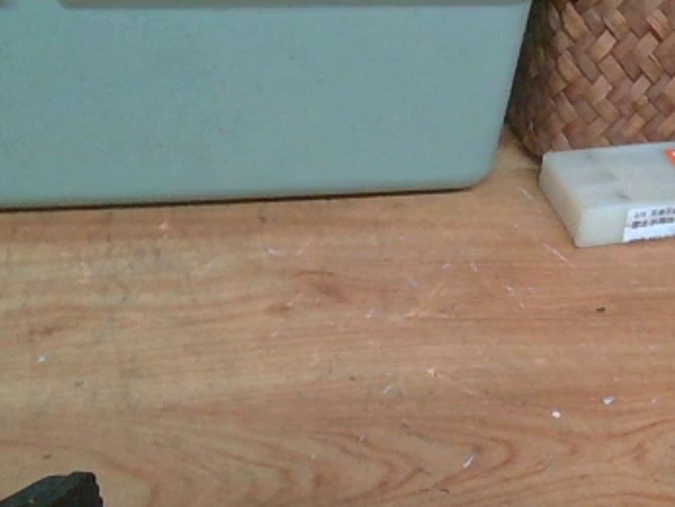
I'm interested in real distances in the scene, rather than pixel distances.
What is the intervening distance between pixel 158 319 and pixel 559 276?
0.475ft

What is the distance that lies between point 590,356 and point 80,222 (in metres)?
0.204

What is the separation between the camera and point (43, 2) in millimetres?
256

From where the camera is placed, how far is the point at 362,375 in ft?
0.808

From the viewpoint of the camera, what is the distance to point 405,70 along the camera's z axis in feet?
0.911

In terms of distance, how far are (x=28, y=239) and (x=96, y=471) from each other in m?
0.121

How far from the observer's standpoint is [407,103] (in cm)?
28.8

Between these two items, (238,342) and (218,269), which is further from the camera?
(218,269)

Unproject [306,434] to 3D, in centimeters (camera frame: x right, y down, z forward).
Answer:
(-0.9, 5.3, 22.9)

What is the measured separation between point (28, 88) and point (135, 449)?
133 mm

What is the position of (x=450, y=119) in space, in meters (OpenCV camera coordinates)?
(0.044, -0.052, 0.294)

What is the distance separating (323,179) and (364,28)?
69mm

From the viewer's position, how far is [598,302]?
0.268 meters

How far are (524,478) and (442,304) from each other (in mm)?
78

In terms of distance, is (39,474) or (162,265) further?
(162,265)

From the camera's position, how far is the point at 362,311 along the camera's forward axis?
0.884ft

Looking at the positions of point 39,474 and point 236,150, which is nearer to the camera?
point 39,474

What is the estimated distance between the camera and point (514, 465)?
0.704ft

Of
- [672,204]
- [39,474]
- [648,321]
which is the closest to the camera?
[39,474]

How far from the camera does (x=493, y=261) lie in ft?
0.948

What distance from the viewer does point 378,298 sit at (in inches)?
10.82

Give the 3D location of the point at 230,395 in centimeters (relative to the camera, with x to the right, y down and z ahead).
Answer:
(-3.2, 4.4, 24.3)

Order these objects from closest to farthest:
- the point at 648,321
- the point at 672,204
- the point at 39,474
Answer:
the point at 39,474 < the point at 648,321 < the point at 672,204
